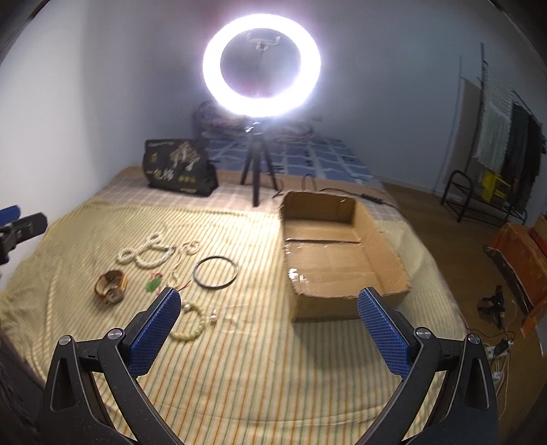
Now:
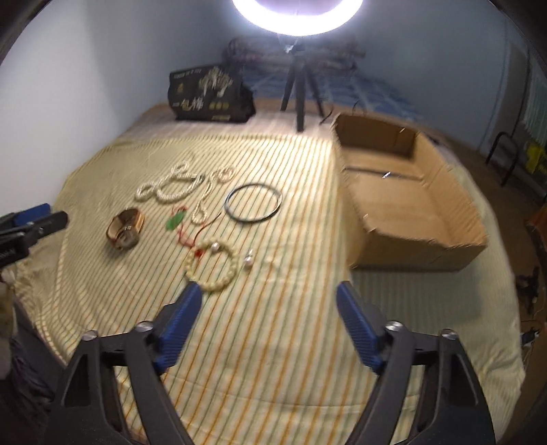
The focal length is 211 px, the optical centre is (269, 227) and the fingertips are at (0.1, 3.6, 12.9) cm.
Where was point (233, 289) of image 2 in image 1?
[203, 338]
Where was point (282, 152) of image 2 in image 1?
[239, 228]
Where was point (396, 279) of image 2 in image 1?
[330, 327]
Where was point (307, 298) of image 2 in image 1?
[259, 344]
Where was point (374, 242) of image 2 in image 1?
[304, 302]
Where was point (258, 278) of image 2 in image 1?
[221, 330]
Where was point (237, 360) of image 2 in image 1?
[209, 390]
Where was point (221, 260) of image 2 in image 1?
[192, 317]
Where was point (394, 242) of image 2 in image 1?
[320, 300]
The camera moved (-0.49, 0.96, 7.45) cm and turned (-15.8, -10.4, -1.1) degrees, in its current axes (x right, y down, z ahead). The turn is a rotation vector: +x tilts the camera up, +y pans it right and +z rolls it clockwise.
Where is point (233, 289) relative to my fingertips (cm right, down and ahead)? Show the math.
In image 1: (203, 338)
Lens distortion: too large to triangulate
Estimated depth ≈ 19.6 cm
Right of the camera ≈ -3.5 cm
Down from the camera ≈ 6.0 cm
Offset = (right, down, depth) - fingertips = (-3.5, 6.0, 19.6) - (0.1, 3.6, 12.9) = (-3.6, 2.4, 6.7) cm
Between the fingers? no
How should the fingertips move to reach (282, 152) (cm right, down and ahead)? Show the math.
In image 1: (239, 228)
Lens distortion: too large to triangulate
Estimated depth ≈ 33.7 cm
Right of the camera ≈ 2.3 cm
Down from the camera ≈ -12.4 cm
Offset = (right, down, depth) - fingertips = (2.3, -12.4, 33.7) - (0.1, 3.6, 12.9) = (2.2, -16.0, 20.8) cm
Between the fingers? no
